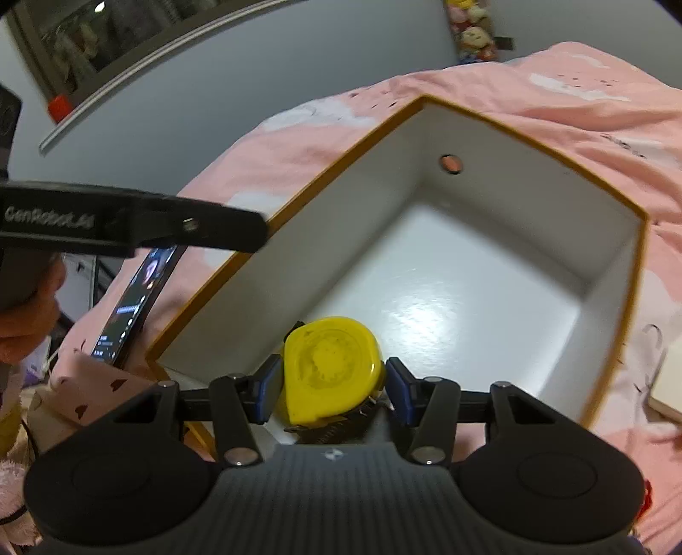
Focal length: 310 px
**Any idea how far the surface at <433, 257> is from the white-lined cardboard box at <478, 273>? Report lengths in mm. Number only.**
46

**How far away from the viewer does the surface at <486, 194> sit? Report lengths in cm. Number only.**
27.5

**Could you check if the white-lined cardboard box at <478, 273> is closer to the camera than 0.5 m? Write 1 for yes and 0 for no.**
1

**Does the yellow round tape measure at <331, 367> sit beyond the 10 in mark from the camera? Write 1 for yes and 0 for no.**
0

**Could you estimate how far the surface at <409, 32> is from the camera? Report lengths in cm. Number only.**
130.9

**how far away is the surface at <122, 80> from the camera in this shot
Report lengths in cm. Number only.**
77.5

